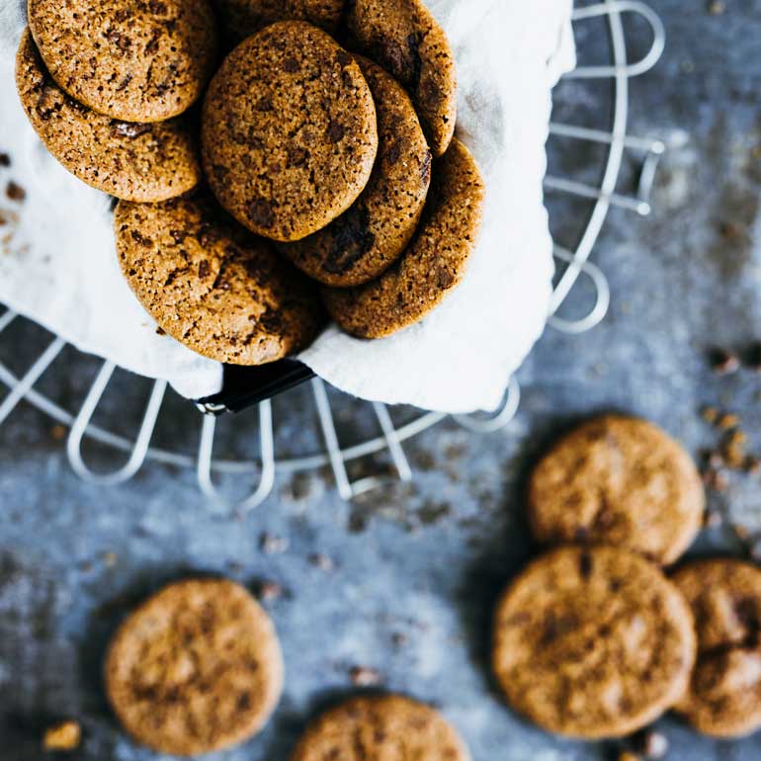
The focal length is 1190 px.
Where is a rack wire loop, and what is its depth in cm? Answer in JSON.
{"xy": [138, 441], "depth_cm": 43.6}
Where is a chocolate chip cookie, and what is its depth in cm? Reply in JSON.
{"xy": [379, 201], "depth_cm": 32.0}
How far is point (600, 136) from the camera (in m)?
0.427
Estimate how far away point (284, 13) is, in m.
0.327
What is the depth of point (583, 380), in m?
0.443
